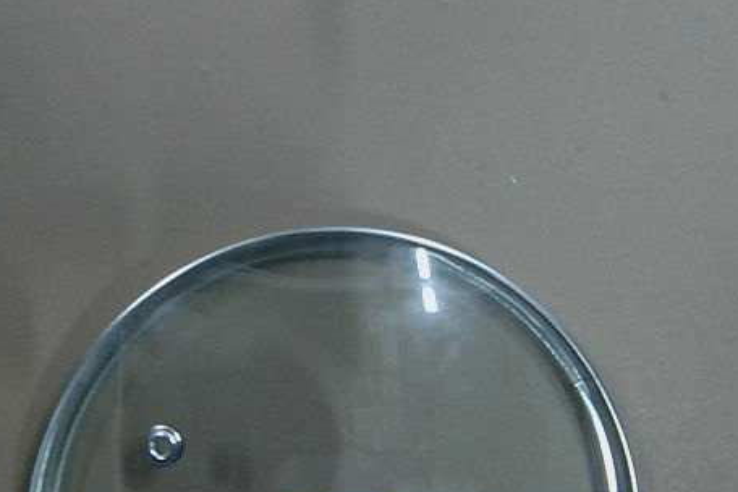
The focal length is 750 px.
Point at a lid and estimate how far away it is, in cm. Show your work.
Location: (306, 366)
Edge pixels: (63, 394), (604, 394)
Apparent size = 604 − 63 = 541 px
Actual size ≈ 15.7 cm
Depth = focal length × actual size / apparent size = 750 × 15.7 / 541 = 21.8 cm
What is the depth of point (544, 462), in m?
0.223
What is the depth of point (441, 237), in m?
0.223
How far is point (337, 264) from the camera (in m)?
0.221
